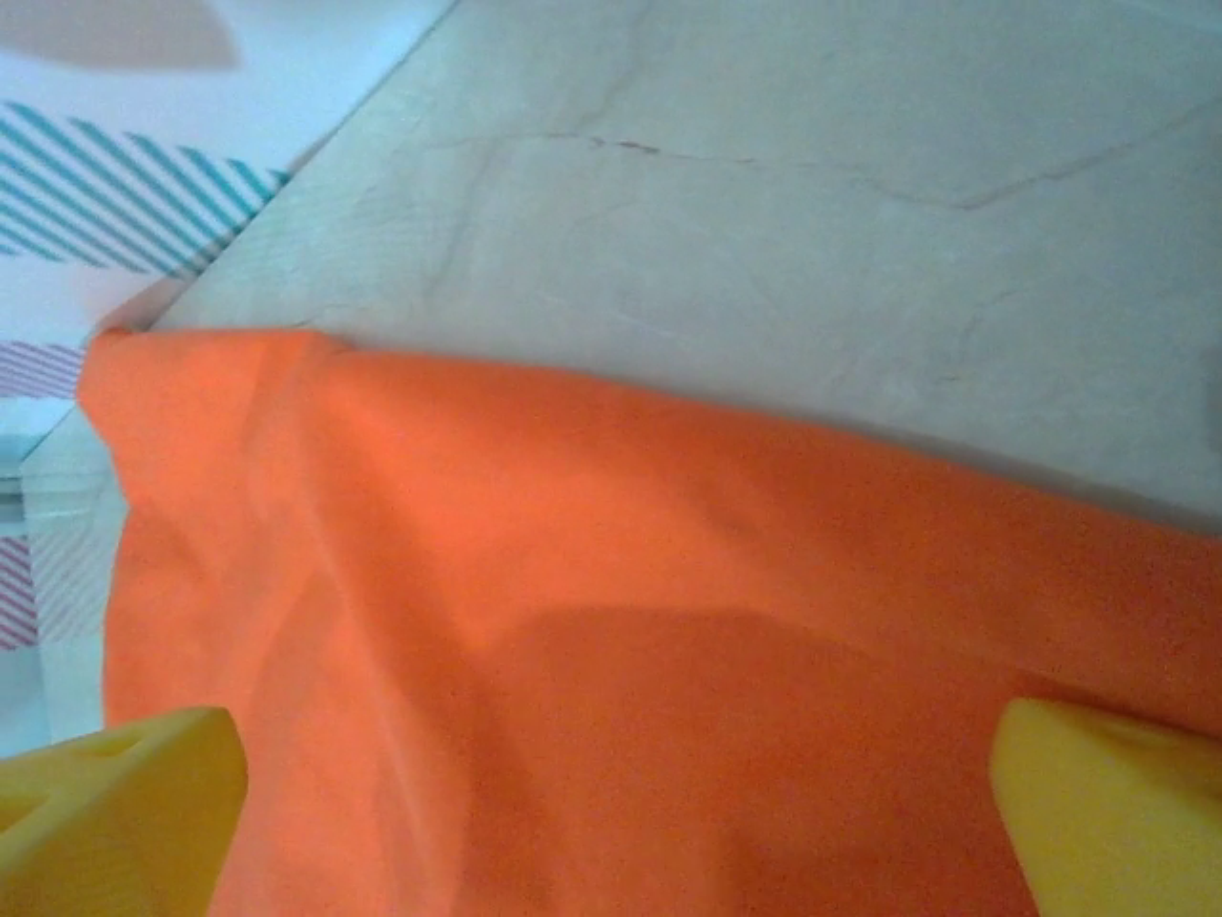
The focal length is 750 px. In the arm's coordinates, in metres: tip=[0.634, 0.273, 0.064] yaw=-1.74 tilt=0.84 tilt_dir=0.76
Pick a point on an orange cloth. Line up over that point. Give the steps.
Orange cloth: at (554, 640)
Going straight down, the gripper lands at: (765, 680)
Gap right in the image ≈ -0.046 m
Gap up in the image ≈ 0.000 m
Image right, in the arm's axes = (cos(yaw), sin(yaw)) = (cos(-1.74), sin(-1.74)) = (-0.168, -0.986)
Image up, in the arm's axes = (-sin(yaw), cos(yaw)) = (0.986, -0.168)
Move = gap right * image right + gap up * image up = -0.046 * (-0.168, -0.986) + 0.000 * (0.986, -0.168) = (0.008, 0.045) m
Goal = tip + move = (0.634, 0.273) + (0.008, 0.045) = (0.642, 0.318) m
Distance to move = sqrt(0.008^2 + 0.045^2) = 0.046 m
Already lined up (within 0.02 m)? 0.046 >= 0.02, so no
